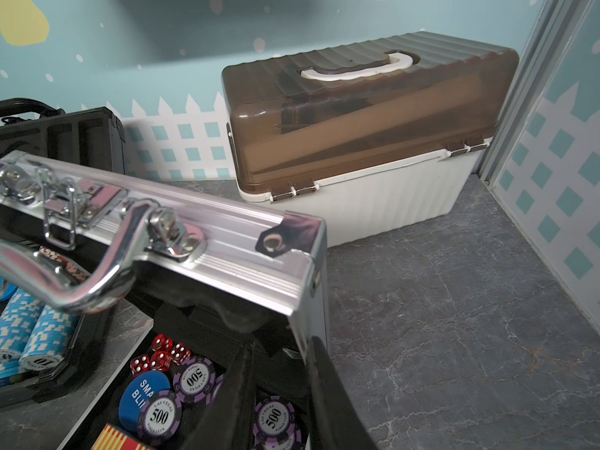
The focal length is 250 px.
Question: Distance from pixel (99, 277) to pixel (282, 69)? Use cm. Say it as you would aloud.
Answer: thirty-one centimetres

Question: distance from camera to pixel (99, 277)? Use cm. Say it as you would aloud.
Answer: seven centimetres

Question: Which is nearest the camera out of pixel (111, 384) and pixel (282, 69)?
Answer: pixel (111, 384)

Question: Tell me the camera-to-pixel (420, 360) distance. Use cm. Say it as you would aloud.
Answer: twenty-nine centimetres

